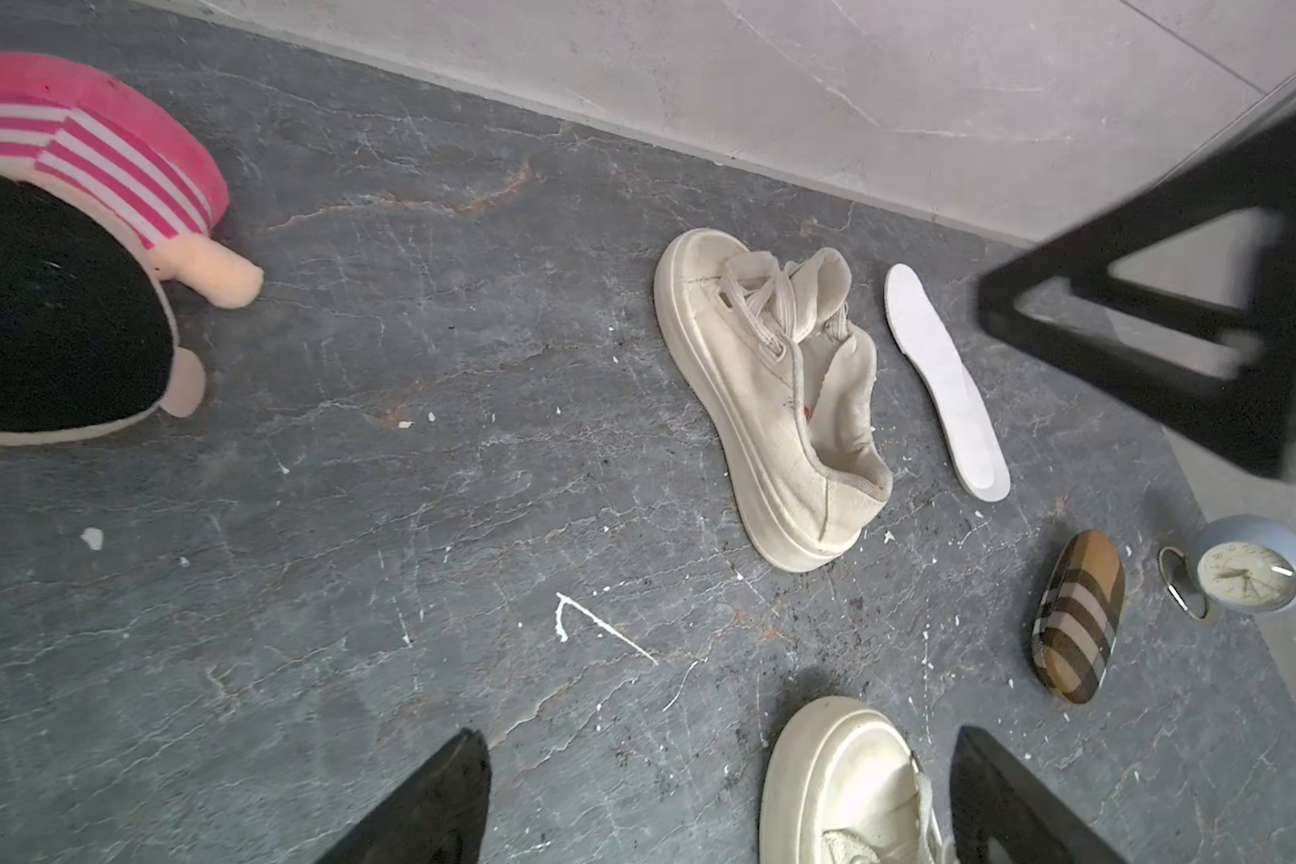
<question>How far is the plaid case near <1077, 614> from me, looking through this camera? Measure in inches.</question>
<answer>The camera is 16.9 in from the plaid case near <1077, 614>.</answer>
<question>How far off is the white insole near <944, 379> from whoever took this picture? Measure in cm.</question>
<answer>Around 52.3 cm.</answer>
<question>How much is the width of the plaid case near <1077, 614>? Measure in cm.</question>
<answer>Roughly 6.5 cm.</answer>
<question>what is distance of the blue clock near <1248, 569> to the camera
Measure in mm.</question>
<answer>That's 517 mm.</answer>
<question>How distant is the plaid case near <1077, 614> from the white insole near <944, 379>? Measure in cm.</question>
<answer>Straight line: 22.1 cm.</answer>
